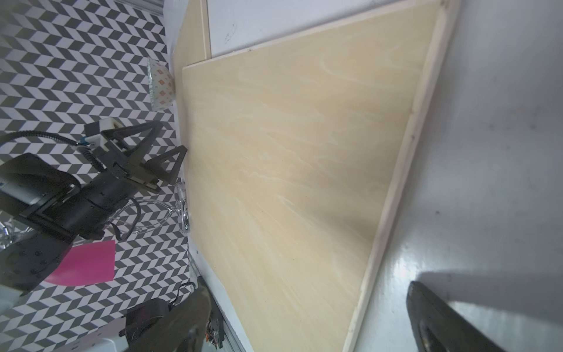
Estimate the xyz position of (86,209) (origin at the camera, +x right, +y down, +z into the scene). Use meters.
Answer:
(-0.333, 0.046, 0.325)

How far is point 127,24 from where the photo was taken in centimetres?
56.2

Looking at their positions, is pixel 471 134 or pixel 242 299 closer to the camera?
pixel 471 134

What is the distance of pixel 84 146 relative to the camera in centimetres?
31.8

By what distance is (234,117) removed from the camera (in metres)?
0.22

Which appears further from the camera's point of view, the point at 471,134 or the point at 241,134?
the point at 241,134

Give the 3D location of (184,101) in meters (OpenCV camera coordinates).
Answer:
(-0.209, -0.148, 0.399)

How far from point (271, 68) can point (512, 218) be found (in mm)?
159

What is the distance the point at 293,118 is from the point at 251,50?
0.275ft

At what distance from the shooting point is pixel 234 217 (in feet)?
0.82

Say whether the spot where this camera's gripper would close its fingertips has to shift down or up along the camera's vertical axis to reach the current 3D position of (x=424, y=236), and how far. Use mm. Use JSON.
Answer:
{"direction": "up", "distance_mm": 27}

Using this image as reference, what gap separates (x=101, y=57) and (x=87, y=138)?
38.5 centimetres

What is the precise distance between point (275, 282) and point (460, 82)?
0.613 feet

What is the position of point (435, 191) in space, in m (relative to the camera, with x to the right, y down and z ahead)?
(0.062, 0.005, 0.083)

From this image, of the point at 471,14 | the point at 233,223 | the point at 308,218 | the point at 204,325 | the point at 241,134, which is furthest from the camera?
the point at 233,223

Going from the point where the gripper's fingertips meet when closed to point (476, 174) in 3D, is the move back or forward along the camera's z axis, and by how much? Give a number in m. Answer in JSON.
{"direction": "back", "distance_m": 0.022}

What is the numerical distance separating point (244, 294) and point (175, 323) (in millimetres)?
197

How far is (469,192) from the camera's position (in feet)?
0.24

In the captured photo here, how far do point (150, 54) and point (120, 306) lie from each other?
75.4 centimetres

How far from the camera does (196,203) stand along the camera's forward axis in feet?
1.28

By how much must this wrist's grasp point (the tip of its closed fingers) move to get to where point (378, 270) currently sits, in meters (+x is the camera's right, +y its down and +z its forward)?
(0.043, -0.006, 0.011)

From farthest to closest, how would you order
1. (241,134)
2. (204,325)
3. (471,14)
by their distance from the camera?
1. (241,134)
2. (204,325)
3. (471,14)

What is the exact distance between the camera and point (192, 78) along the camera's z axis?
333mm

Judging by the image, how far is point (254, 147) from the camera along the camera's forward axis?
0.19 metres

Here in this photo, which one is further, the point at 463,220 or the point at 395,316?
the point at 395,316

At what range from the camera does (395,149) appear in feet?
0.30

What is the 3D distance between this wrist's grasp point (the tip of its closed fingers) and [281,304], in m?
0.11
